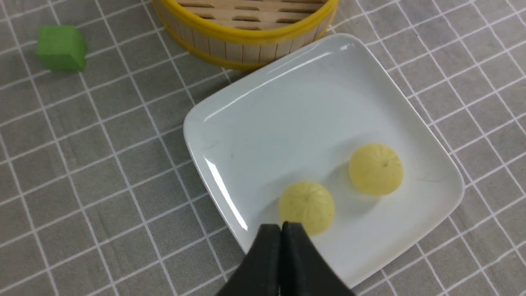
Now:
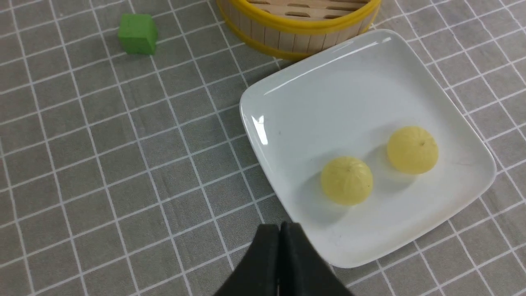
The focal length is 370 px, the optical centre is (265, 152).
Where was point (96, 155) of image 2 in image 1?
[21, 194]
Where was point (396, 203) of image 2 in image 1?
[360, 228]
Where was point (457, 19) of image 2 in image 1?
[421, 16]
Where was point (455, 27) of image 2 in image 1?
[418, 26]
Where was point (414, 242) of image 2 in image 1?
[381, 270]
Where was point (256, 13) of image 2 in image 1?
[196, 23]
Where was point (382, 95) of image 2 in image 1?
[342, 107]
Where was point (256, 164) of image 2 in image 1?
[206, 194]
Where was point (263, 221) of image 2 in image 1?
[216, 258]
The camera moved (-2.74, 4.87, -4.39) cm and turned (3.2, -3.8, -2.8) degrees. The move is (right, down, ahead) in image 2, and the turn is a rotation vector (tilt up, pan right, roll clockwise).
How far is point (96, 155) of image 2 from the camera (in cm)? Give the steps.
In image 1: (21, 194)
Lens distortion: small
Without the rotation = (21, 194) rotated by (-3.2, 3.8, 2.8) degrees = (51, 202)
Shift in y = 202 − 155 = 47 px
Pixels from centre = 202 − 152 = 50 px
Depth = (focal length × move down − pixels from centre × move ahead) / shift = (370 × 4.87 − 50 × (-4.39)) / 47 = (1801.9 − (-219.5)) / 47 = 2021.4 / 47 = 43.0 cm
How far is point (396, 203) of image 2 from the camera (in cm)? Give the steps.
In image 1: (360, 228)
Lens distortion: small
Without the rotation = (360, 228) rotated by (-3.2, 3.8, 2.8) degrees = (384, 257)
Shift in y = 257 − 203 = 54 px
Pixels from centre = 257 − 152 = 105 px
Depth = (focal length × move down − pixels from centre × move ahead) / shift = (370 × 4.87 − 105 × (-4.39)) / 54 = (1801.9 − (-460.95)) / 54 = 2262.85 / 54 = 41.9 cm
